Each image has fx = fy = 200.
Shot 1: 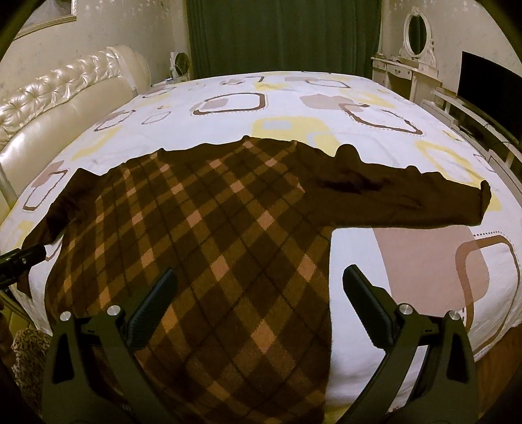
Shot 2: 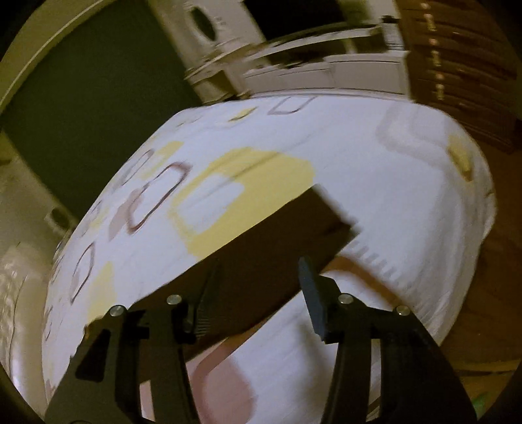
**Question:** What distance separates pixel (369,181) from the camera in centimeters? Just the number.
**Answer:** 19.6

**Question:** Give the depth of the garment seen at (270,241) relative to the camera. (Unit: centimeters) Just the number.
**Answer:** 21.0

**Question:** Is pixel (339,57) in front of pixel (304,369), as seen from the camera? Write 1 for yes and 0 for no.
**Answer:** 0

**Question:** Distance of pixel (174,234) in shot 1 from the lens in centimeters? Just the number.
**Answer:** 20.0

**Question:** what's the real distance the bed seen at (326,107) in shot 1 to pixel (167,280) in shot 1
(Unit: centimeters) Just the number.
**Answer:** 55.8

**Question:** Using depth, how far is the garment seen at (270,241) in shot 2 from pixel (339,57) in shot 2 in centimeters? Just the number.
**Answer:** 117.1

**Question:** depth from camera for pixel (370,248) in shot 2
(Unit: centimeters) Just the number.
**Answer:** 15.3

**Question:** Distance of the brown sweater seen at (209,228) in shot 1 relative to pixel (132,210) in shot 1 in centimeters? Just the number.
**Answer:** 12.4

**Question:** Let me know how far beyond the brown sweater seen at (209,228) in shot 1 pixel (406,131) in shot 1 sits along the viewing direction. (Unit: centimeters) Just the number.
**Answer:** 18.1

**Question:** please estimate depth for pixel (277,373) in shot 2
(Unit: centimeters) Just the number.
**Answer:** 12.0

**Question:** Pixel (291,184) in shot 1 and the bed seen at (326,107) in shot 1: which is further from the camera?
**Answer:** bed seen at (326,107) in shot 1

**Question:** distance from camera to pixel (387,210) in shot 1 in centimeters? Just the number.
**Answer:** 20.2

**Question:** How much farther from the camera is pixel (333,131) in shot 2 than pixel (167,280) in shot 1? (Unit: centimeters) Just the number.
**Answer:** 19.1

